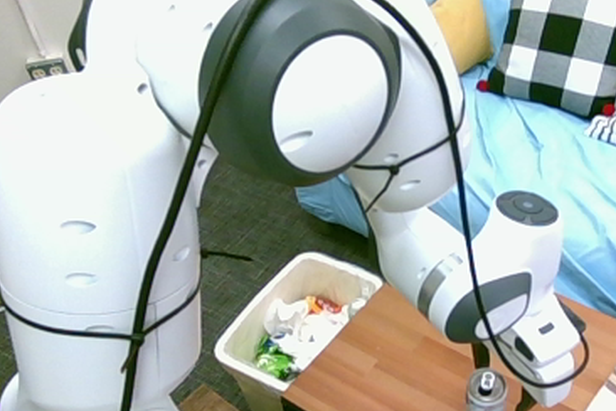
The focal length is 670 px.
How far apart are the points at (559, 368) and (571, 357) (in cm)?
2.0
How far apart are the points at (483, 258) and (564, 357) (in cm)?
18.7
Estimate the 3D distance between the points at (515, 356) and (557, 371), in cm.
6.9
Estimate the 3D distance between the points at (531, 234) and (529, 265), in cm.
3.6
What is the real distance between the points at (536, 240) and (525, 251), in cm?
1.6
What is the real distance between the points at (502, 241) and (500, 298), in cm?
5.9
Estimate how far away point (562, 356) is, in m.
0.788
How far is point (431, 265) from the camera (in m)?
0.701
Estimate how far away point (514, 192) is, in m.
0.720
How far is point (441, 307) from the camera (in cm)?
68.7
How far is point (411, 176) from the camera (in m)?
0.492
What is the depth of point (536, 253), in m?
0.702
